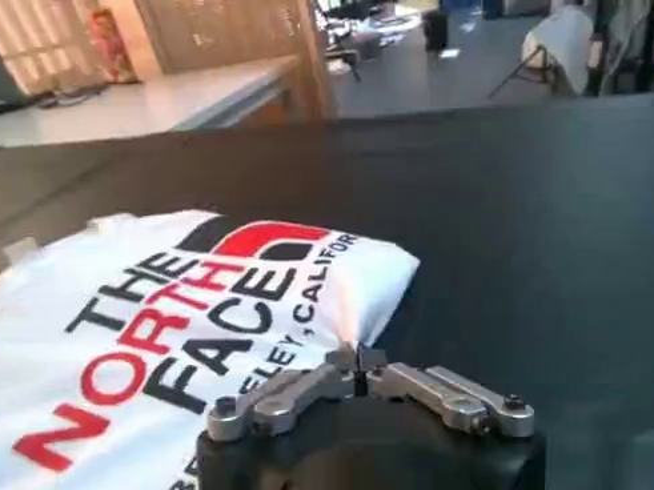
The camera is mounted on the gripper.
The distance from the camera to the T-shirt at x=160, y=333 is 24.2 centimeters.
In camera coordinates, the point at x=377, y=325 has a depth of 23.2 centimeters.
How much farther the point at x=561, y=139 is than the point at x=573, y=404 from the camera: 22.1 centimeters.
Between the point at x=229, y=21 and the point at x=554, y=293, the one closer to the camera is the point at x=554, y=293.
